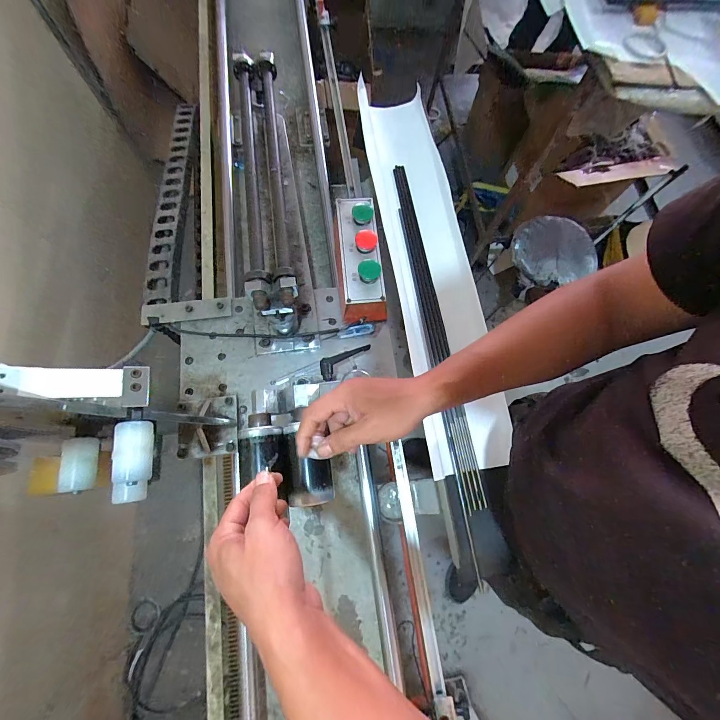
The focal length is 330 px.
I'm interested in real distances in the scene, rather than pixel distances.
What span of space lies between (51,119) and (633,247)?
2048 mm

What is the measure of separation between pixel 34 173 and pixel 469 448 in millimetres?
1434

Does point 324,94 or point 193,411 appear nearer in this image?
point 193,411

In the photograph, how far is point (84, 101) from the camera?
1166mm

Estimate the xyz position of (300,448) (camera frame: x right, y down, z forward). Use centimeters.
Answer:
(-6.2, 9.3, 35.0)

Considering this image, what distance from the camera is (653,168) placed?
47.11 inches

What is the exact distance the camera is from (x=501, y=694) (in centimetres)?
103.5

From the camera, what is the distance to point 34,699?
868mm

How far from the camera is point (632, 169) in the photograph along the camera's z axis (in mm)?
1227

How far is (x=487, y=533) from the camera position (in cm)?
53.9

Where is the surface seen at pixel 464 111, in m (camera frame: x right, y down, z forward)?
(0.535, -1.266, 1.704)

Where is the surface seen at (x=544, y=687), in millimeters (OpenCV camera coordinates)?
(580, 1030, 1052)

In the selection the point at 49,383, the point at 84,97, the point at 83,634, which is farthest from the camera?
the point at 84,97

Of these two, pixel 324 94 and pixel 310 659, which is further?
pixel 324 94

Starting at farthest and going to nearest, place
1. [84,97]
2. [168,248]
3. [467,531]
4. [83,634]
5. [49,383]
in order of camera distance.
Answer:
[84,97] > [83,634] > [168,248] > [467,531] > [49,383]

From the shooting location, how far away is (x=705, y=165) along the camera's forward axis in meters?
1.14

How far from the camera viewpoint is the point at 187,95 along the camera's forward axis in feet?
5.57

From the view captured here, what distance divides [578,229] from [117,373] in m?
1.36

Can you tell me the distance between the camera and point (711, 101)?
2.255ft

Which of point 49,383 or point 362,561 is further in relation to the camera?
point 362,561

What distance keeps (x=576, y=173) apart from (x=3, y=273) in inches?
75.18

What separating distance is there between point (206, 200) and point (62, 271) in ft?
2.14

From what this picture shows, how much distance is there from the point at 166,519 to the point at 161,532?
40 mm
